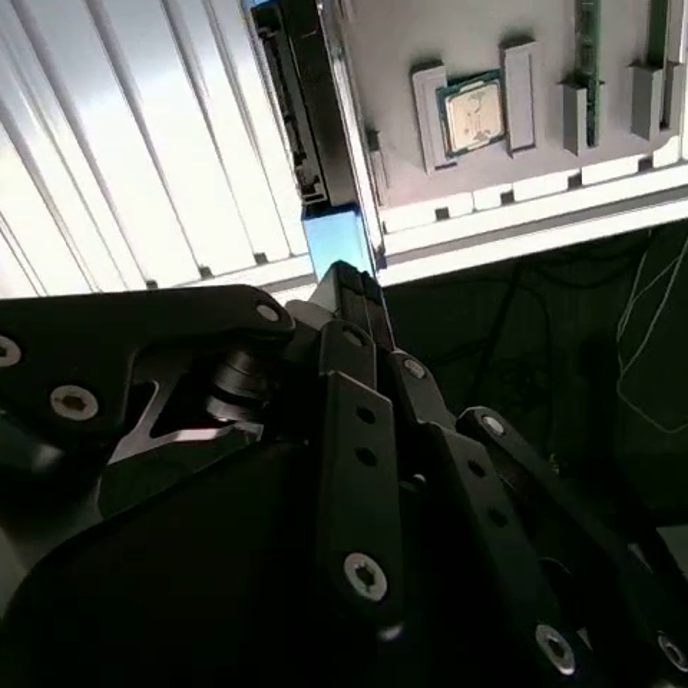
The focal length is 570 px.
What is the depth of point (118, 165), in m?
0.349
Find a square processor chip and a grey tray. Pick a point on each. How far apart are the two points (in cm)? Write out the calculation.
Square processor chip: at (472, 113), depth ≈ 30.6 cm
Grey tray: at (422, 35), depth ≈ 29.3 cm
Gap across the image ≈ 4.7 cm
Depth gap = 30.6 - 29.3 = 1.3 cm
Distance = √(gap across the image² + depth gap²) = √(4.7² + 1.3²) = 4.9 cm
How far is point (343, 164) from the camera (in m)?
0.188
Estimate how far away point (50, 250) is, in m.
0.383
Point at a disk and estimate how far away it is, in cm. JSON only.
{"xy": [304, 116], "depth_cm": 18.1}
